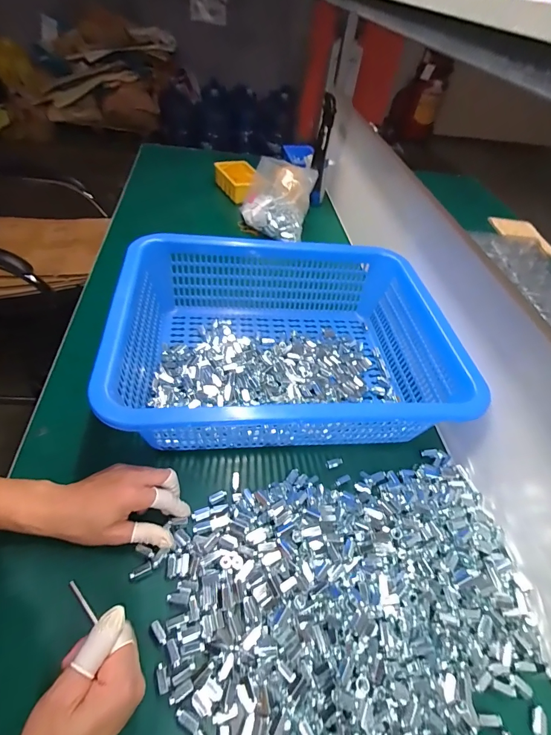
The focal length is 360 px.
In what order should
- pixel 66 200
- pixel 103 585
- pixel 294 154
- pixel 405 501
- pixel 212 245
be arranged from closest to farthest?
1. pixel 103 585
2. pixel 405 501
3. pixel 212 245
4. pixel 294 154
5. pixel 66 200

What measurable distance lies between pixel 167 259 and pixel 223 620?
0.500 metres

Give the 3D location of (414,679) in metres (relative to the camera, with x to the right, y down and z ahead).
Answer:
(0.125, 0.282, 0.327)

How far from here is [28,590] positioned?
0.356 metres

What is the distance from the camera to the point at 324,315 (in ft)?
2.267

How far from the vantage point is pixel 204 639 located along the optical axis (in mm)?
343

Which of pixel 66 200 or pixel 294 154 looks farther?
pixel 66 200

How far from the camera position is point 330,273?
649 mm

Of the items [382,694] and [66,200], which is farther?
[66,200]

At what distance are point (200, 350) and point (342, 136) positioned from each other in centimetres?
77.1

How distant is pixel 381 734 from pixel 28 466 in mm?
450

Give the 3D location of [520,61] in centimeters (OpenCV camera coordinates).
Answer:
(19.8, -24.6, 29.1)

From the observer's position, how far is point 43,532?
1.153 ft

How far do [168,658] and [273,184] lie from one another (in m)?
0.884

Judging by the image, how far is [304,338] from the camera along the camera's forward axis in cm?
63.7

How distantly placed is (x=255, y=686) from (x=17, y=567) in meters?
0.259

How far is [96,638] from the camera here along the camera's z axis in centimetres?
28.4

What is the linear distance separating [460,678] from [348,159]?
104.3 centimetres

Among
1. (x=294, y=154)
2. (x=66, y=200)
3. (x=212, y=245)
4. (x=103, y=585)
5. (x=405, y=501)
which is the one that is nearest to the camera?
(x=103, y=585)

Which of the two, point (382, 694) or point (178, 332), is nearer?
point (382, 694)

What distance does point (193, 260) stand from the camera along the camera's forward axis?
0.597 meters

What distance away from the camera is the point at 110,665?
0.278 meters

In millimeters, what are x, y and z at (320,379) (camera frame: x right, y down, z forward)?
(72, 20, 576)
